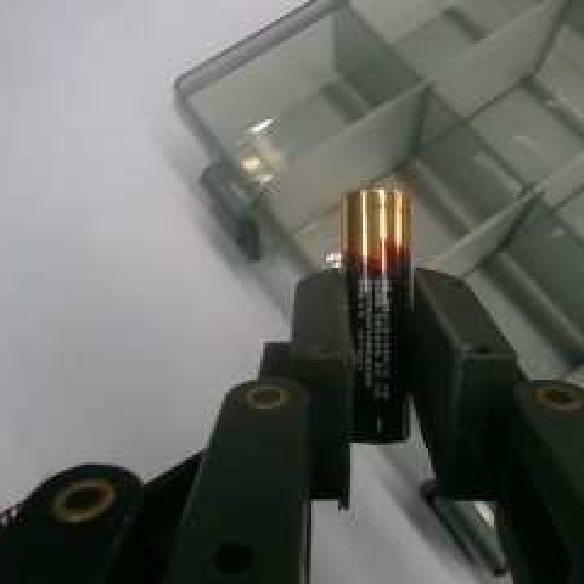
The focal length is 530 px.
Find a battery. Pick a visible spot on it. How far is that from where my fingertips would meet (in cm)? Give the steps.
Where the fingertips would meet: at (369, 322), depth ≈ 11.2 cm
Battery: at (373, 322), depth ≈ 9.3 cm
Forward = object depth - fingertip depth = 9.3 - 11.2 = -1.9 cm
Right of the fingertips ≈ -0.1 cm
Down from the fingertips ≈ -0.1 cm
Straight-line distance = √(forward² + right² + down²) = √((-1.9)² + (-0.1)² + (-0.1)²) = 1.9 cm
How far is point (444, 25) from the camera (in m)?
0.22
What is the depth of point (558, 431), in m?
0.06
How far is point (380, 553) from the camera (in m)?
0.16
